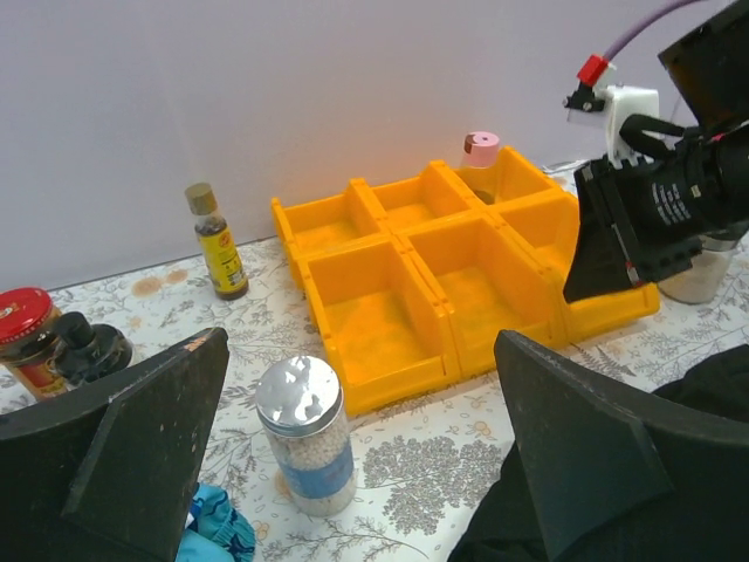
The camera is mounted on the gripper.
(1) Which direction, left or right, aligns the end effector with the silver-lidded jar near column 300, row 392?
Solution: Left, I think.
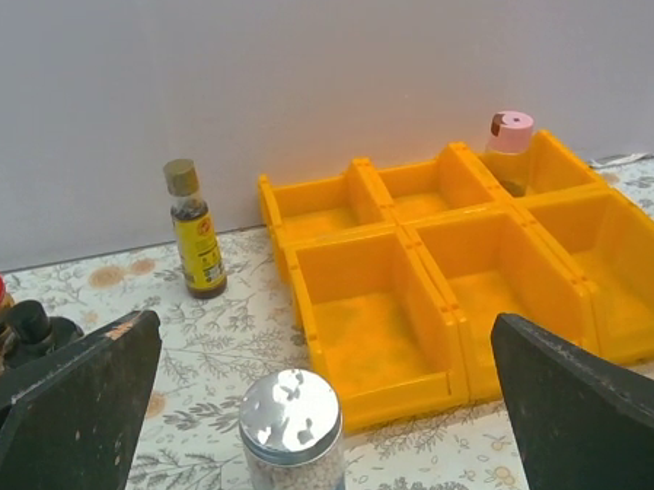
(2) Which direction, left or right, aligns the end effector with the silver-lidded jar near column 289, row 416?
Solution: Left, I think.
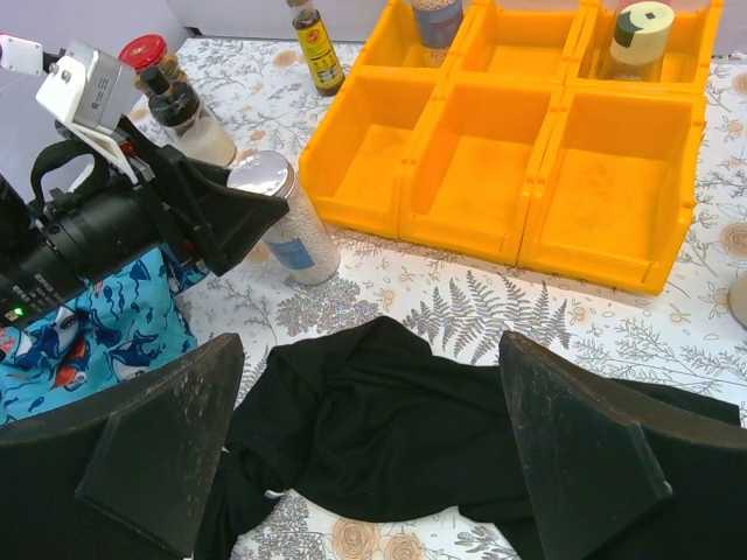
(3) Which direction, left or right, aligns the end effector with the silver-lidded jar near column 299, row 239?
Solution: Left, I think.
